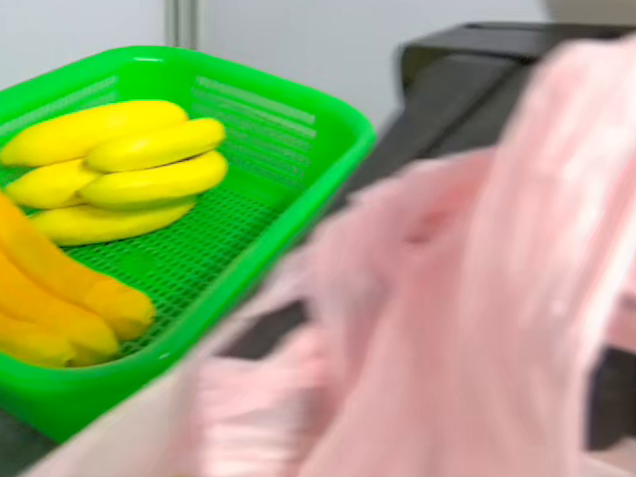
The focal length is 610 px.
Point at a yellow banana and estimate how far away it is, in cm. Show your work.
Pixel: (178, 142)
Opposite edges: (85, 164), (225, 131)
Size in pixels = √((225 − 85)² + (164 − 131)²) = 144 px
Real size ≈ 12.1 cm
Depth = focal length × real size / size in pixels = 610 × 12.1 / 144 = 51.3 cm
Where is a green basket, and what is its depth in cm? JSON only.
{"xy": [299, 142], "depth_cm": 56.0}
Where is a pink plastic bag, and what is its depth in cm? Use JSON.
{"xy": [530, 271], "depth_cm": 6.4}
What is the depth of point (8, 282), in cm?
40.4
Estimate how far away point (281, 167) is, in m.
0.575
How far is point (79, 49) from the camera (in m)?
0.690
